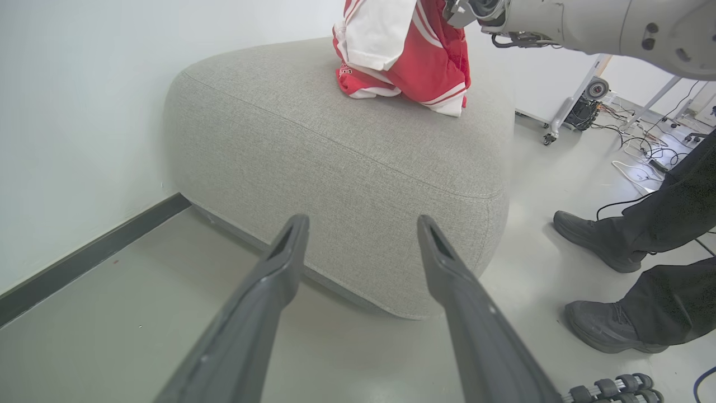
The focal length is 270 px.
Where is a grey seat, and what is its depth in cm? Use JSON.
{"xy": [335, 146], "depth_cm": 34.7}
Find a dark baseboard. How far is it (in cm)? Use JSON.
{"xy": [84, 258], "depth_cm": 44.9}
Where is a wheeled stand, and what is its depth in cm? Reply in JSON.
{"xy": [563, 113], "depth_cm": 145.1}
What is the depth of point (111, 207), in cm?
46.2
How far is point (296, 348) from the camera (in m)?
0.459
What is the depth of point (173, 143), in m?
0.436
